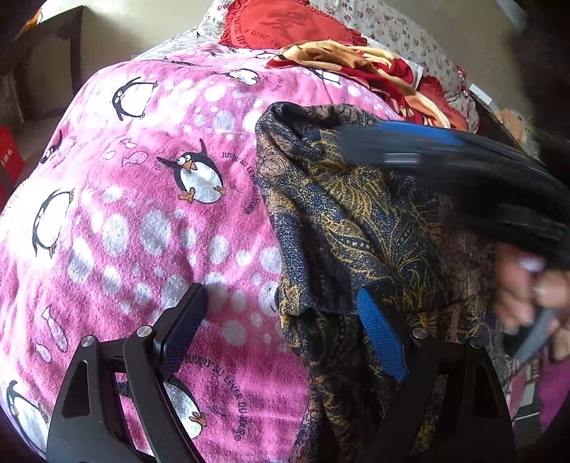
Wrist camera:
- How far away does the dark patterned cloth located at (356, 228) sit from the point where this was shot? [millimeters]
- 140 mm
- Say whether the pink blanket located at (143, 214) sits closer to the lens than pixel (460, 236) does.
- Yes
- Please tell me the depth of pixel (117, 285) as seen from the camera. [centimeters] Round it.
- 9 cm
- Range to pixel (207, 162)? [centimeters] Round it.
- 14 cm
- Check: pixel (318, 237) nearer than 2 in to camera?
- No
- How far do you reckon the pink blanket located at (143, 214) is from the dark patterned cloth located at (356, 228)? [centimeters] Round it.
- 13 cm
